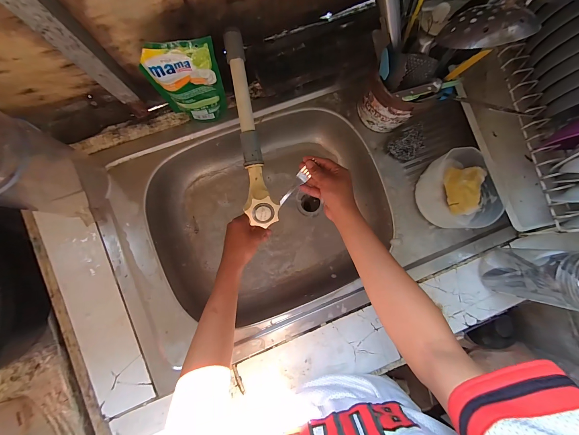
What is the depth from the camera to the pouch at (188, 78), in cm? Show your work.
Edges: (139, 68), (218, 68)
True size across the line of sight ≈ 13.4 cm
Size in pixels = 218 - 139 = 79 px
Focal length ≈ 260 px
Depth = focal length · true size / size in pixels = 260 · 13.4 / 79 = 44.1 cm
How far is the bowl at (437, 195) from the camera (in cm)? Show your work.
Edges: (414, 197), (500, 197)
True size across the line of sight ≈ 17.0 cm
Size in pixels = 500 - 414 = 86 px
Depth = focal length · true size / size in pixels = 260 · 17.0 / 86 = 51.4 cm
